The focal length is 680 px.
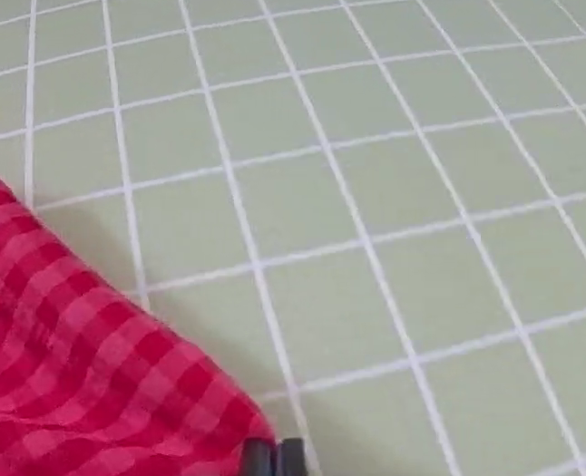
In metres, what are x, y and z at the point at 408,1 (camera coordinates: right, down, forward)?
(0.057, -0.118, 0.315)

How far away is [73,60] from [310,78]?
0.358 feet

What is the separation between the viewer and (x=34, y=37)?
30.3cm

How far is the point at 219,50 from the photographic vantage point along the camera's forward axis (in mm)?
290

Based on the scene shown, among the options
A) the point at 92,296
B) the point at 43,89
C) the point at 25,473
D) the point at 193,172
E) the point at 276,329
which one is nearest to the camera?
the point at 25,473

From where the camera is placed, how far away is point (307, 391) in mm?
191

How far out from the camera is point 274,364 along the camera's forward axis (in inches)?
7.74

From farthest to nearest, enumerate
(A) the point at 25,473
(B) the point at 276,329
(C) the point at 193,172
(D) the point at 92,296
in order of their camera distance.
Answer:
(C) the point at 193,172, (B) the point at 276,329, (D) the point at 92,296, (A) the point at 25,473

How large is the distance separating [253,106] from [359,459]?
0.148 m

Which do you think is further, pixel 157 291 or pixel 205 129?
pixel 205 129

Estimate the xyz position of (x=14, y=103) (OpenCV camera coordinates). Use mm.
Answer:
(-122, -60, 273)

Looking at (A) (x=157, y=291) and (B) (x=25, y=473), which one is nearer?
(B) (x=25, y=473)

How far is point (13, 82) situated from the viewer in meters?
0.282

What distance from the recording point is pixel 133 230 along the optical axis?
0.228 m

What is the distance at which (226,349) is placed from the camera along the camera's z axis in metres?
0.199

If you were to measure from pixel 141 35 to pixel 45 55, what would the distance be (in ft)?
0.153

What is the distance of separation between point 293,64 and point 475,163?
0.296 ft

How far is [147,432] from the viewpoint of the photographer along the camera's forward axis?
156mm

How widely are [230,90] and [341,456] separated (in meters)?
0.159

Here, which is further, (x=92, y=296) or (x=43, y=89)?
(x=43, y=89)

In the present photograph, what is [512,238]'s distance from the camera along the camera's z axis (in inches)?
8.86

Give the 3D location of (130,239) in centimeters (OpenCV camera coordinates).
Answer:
(-5.6, 0.0, 22.5)

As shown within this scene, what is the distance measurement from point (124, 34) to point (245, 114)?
0.086 metres
